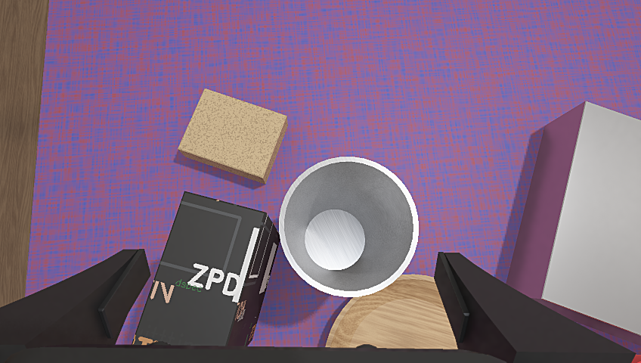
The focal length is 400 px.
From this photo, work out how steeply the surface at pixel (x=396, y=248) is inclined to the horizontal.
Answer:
83°.
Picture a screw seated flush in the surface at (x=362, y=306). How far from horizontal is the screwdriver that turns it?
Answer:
54°.
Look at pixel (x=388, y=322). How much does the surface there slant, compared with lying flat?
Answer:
0°.
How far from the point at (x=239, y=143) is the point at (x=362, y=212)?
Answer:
11.4 centimeters.
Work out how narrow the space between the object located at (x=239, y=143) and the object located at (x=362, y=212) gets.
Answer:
4.5 centimeters.
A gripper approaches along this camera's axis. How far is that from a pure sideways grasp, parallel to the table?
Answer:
77°.
